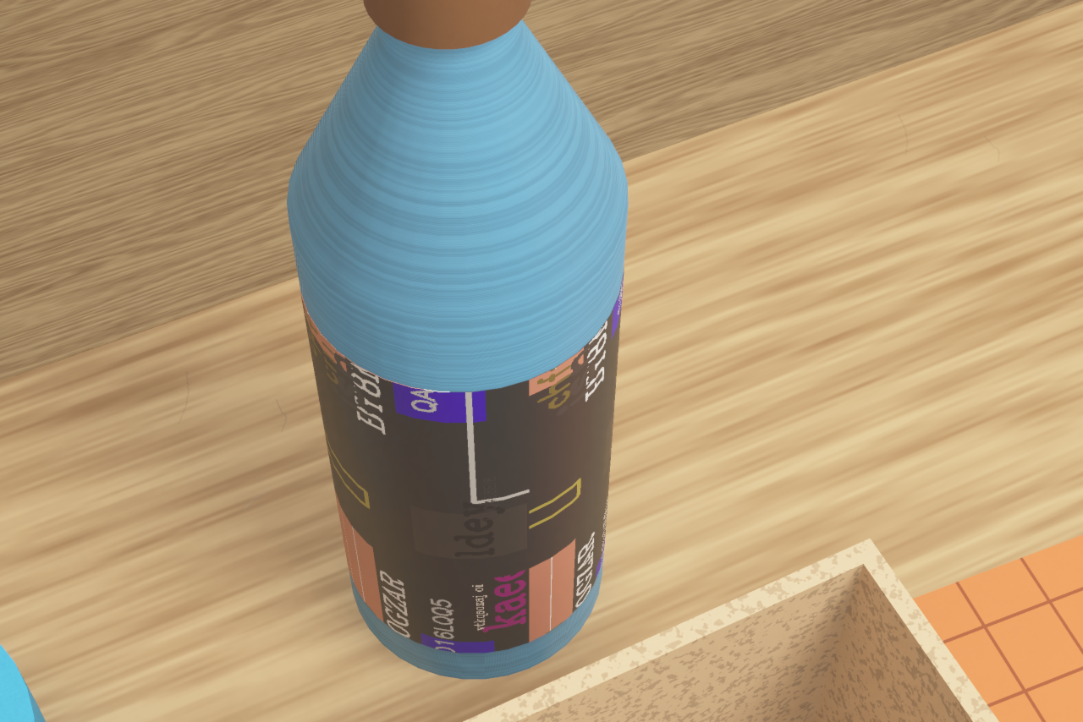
proximity winner the point at x=682, y=112 vs the point at x=332, y=557 ... point at x=332, y=557
the point at x=615, y=348 depth estimate (inches) ... 14.4
the point at x=879, y=560 z-depth (inches) ... 12.7
nearer of the point at x=423, y=608 and the point at x=970, y=326 ... point at x=423, y=608
d(the point at x=682, y=112, the point at x=879, y=560) (inches) ... 58.1
the point at x=442, y=36 z distance from camera (inches) ... 11.2
